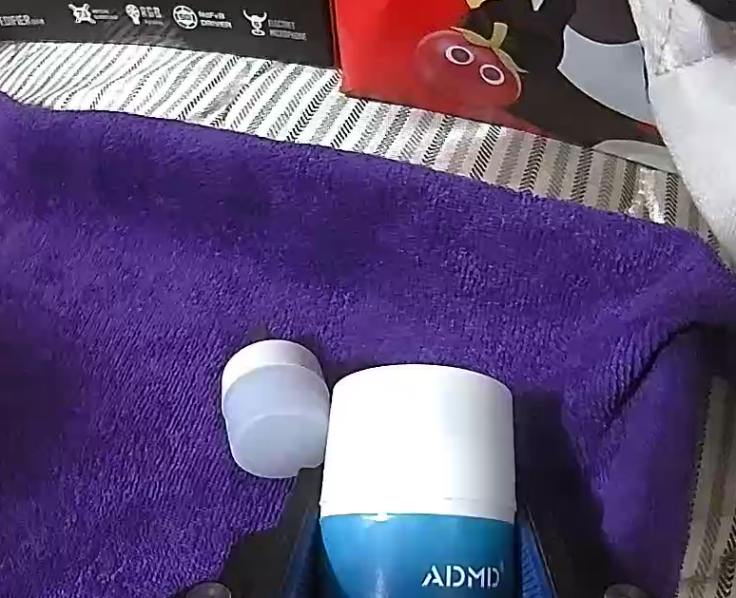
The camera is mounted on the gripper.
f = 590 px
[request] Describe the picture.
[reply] A gripper holds a blue and white container marked ADMD over a purple cloth, next to a small lidded container, with printed black and red boxes on a striped surface behind.
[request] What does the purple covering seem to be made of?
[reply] It seems to be made of a soft, fuzzy fabric, like a towel.
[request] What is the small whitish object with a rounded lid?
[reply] It looks like a small translucent container with a white lid.
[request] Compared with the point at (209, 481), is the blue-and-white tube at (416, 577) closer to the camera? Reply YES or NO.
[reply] YES
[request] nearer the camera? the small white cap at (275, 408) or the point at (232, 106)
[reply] the small white cap at (275, 408)
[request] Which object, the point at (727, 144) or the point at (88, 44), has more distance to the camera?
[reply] the point at (88, 44)
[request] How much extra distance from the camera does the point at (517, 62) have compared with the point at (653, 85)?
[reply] 5.5 centimetres
